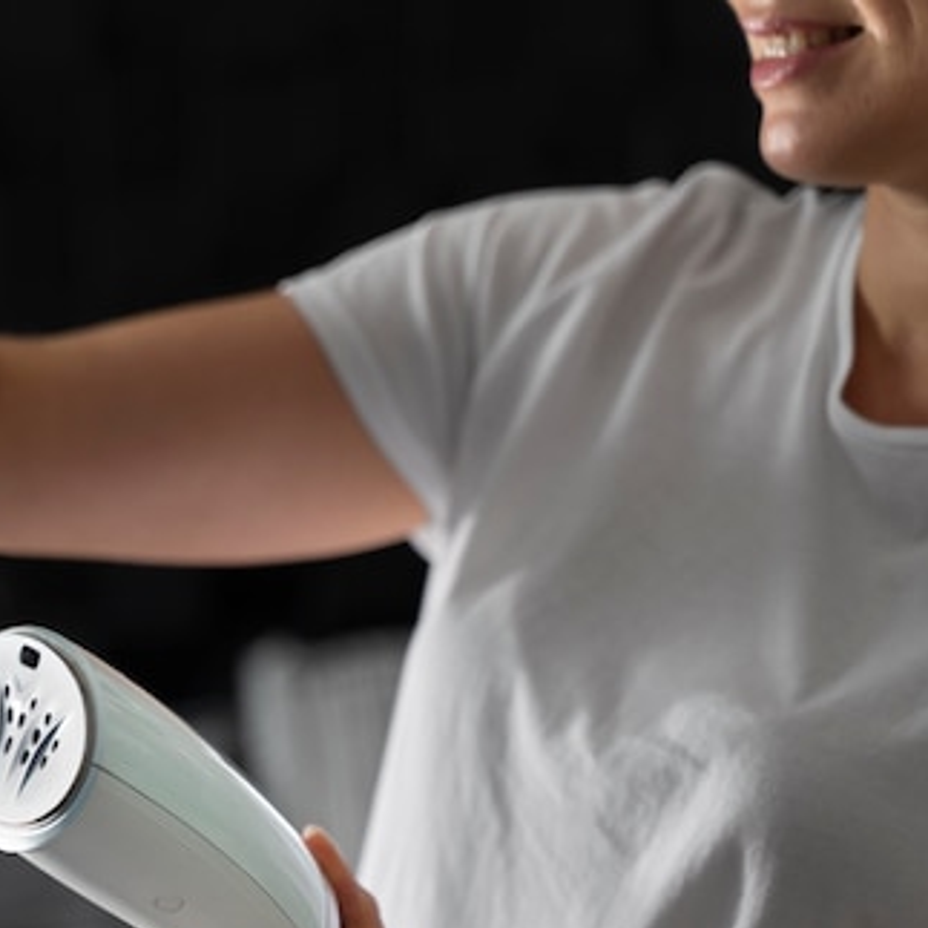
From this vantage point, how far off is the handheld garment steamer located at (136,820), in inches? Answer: Around 50.1 in.
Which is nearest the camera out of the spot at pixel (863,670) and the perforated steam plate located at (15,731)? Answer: That's the perforated steam plate located at (15,731).
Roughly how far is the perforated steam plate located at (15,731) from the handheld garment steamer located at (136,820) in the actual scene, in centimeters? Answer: Around 5.4 cm.
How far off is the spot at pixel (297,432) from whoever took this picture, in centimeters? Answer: Around 176.2 cm.
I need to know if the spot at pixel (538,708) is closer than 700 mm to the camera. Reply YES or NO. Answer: NO
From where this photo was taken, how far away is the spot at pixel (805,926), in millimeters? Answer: The spot at pixel (805,926) sits about 1494 mm away.
